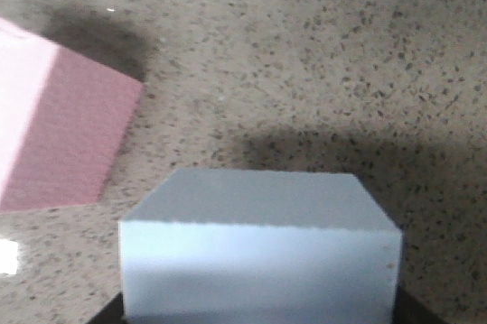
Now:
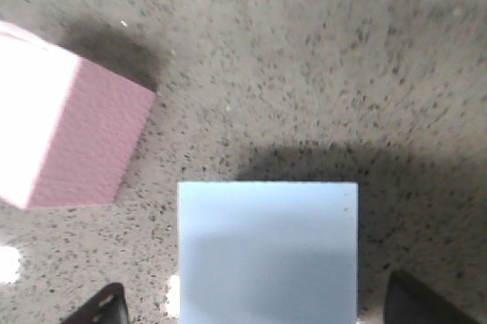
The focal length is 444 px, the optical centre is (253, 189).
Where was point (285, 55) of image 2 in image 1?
[283, 41]
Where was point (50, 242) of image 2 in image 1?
[30, 245]
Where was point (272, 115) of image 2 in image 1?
[268, 105]
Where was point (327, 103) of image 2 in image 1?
[328, 91]
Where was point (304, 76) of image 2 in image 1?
[303, 62]
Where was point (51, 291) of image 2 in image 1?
[32, 298]
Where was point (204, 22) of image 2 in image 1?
[195, 6]
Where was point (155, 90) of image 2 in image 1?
[143, 80]
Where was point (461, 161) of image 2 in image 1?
[474, 151]
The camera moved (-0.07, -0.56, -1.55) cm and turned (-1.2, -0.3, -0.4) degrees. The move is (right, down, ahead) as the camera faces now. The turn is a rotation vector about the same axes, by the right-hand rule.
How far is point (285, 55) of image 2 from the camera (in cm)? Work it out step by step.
In image 1: (283, 41)
Lens distortion: small
Corrected for the turn = (283, 41) rotated by (1.2, 0.3, 0.4) degrees = (287, 31)
Shift in y = 31 − 55 = -24 px
Pixels from centre = 31 − 189 = -158 px
Depth = (focal length × move down − pixels from centre × move ahead) ÷ shift = (444 × (-0.56) − (-158) × (-1.55)) ÷ (-24) = (-248.64 − 244.9) ÷ (-24) = -493.54 ÷ (-24) = 20.6 cm
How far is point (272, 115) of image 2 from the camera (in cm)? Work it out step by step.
In image 1: (268, 105)
Lens distortion: small
Corrected for the turn = (268, 105) rotated by (1.2, 0.3, 0.4) degrees = (271, 95)
Shift in y = 95 − 115 = -20 px
Pixels from centre = 95 − 189 = -94 px
Depth = (focal length × move down − pixels from centre × move ahead) ÷ shift = (444 × (-0.56) − (-94) × (-1.55)) ÷ (-20) = (-248.64 − 145.7) ÷ (-20) = -394.34 ÷ (-20) = 19.7 cm
